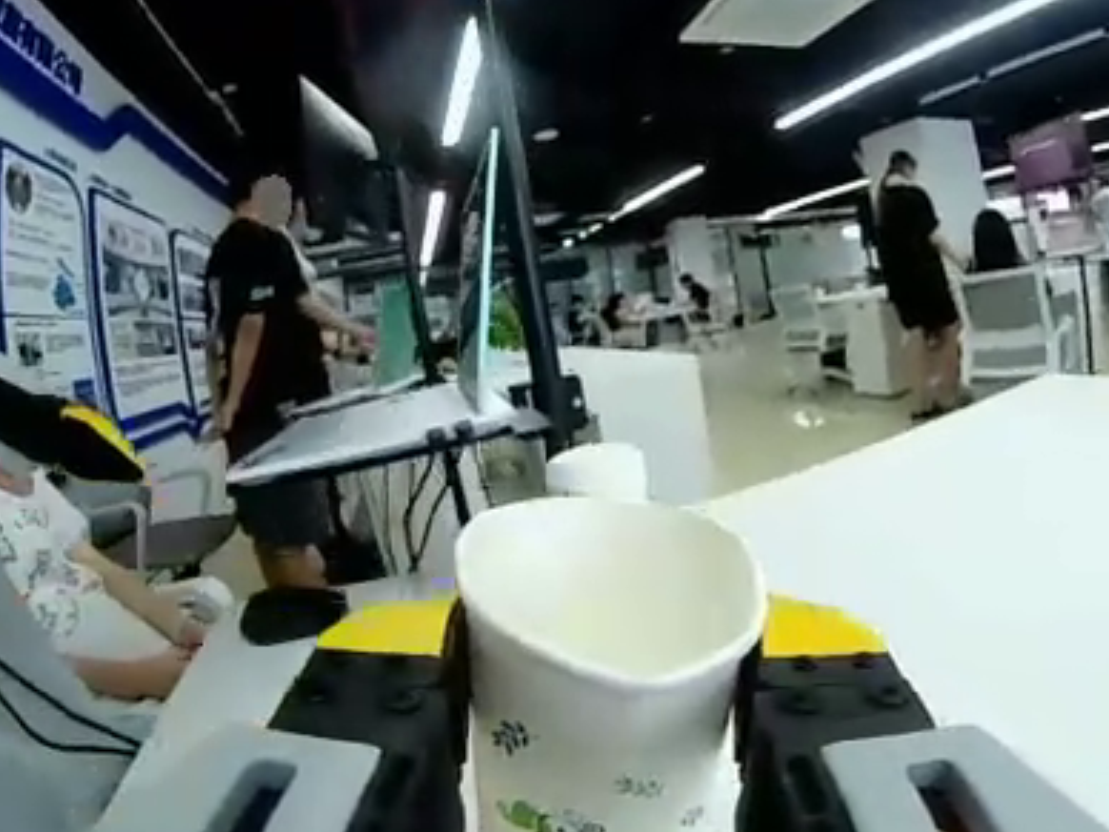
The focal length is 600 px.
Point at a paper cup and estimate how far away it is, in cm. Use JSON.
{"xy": [590, 470], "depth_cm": 18.8}
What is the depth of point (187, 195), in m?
3.201
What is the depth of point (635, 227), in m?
5.340
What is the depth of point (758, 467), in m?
3.085
